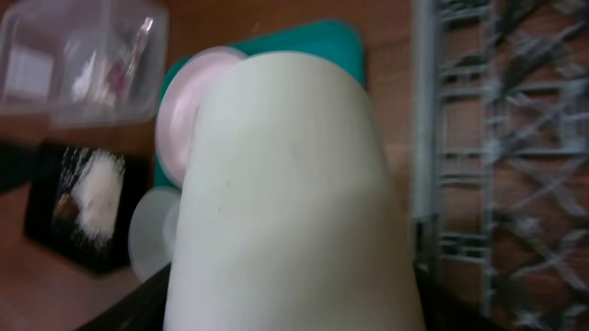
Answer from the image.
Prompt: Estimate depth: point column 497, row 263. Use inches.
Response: About 9.6 in.

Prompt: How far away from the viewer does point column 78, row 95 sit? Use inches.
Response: Roughly 21.6 in.

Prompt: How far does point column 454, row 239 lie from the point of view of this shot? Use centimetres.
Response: The depth is 26.0 cm.

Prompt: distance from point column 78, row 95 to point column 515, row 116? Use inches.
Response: Around 26.0 in.

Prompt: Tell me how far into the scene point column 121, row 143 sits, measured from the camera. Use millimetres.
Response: It's 503 mm away.

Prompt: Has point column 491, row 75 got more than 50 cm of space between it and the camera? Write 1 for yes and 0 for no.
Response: 0

